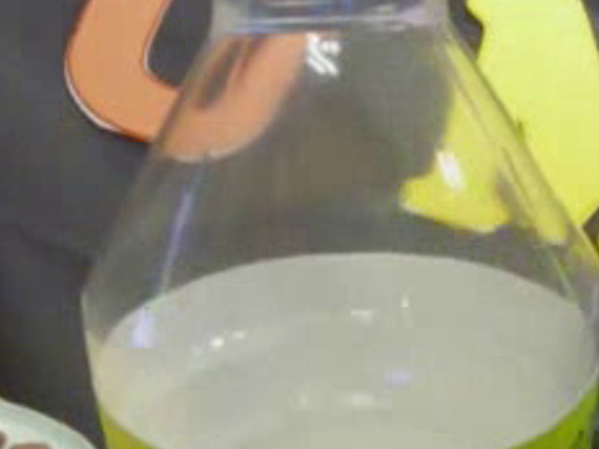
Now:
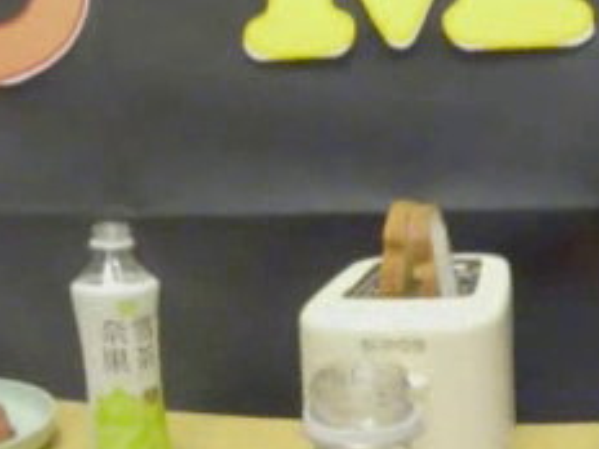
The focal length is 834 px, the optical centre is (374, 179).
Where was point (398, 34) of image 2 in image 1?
[552, 230]
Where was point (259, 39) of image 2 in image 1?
[417, 192]
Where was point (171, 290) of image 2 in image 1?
hidden
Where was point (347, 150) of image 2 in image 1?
hidden
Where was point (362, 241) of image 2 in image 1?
hidden
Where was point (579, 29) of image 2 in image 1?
out of view
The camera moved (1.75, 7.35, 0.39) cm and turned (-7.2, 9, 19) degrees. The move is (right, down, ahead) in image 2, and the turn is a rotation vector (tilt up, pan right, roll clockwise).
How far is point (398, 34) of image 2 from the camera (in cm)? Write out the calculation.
Same point in image 1: (552, 230)
Lens distortion: too large to triangulate
Depth ≈ 74.7 cm
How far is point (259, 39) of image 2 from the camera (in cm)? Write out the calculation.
Same point in image 1: (417, 192)
Lens distortion: too large to triangulate
Depth ≈ 76.7 cm
